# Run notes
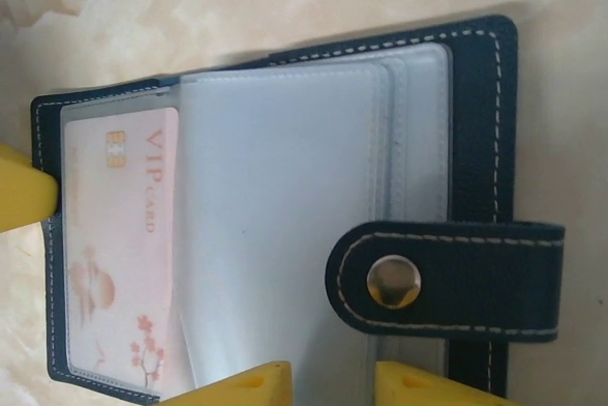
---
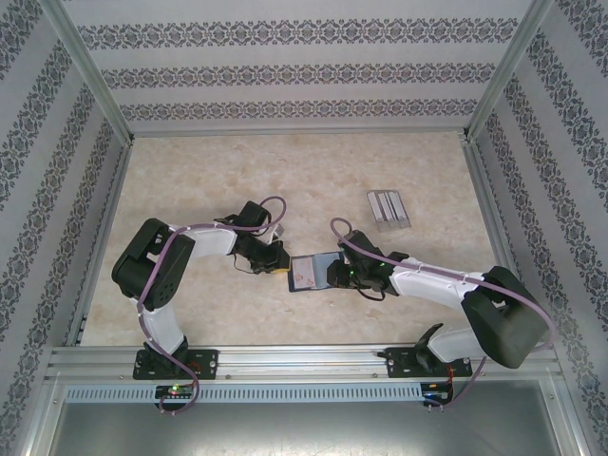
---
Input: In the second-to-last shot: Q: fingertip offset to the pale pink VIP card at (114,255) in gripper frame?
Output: left by 78mm, up by 0mm and forward by 58mm
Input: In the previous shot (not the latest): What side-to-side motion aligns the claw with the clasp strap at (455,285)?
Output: right by 23mm
